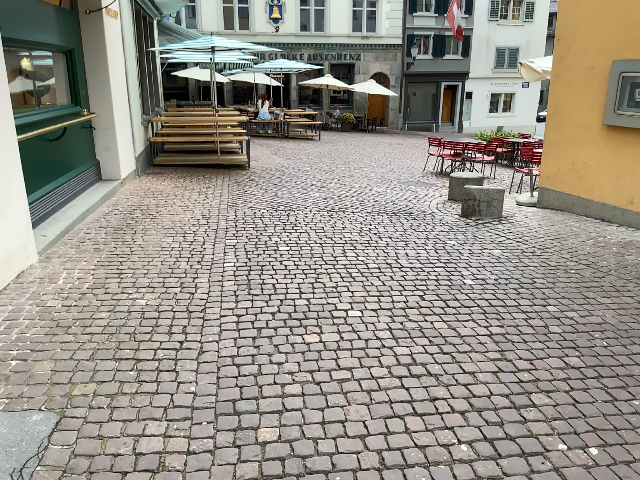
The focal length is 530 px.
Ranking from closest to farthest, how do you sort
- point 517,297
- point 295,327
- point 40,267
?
point 295,327, point 517,297, point 40,267

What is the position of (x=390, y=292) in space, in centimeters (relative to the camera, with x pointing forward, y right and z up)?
(406, 57, -40)

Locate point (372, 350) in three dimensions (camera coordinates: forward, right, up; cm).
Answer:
(312, 34, -64)

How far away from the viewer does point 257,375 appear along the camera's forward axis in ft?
9.34

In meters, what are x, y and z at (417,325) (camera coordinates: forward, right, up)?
(3.48, 0.67, -0.55)

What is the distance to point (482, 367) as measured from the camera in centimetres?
294

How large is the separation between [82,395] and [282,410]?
100 cm

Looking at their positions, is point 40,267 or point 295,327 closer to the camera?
point 295,327

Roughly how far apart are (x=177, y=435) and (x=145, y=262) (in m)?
2.48

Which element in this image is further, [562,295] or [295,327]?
[562,295]

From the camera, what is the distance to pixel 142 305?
12.2 feet

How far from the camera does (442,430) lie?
239cm

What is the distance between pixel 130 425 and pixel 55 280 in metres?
2.09

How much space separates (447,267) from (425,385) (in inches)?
81.7

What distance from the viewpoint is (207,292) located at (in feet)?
13.1

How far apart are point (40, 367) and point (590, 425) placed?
2.75m

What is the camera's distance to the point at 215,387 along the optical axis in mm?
2723

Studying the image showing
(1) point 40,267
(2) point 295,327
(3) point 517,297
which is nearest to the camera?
(2) point 295,327

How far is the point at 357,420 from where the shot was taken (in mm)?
2465

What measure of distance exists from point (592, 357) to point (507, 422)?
98 centimetres

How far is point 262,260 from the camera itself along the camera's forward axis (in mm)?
4727

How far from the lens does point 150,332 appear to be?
332cm
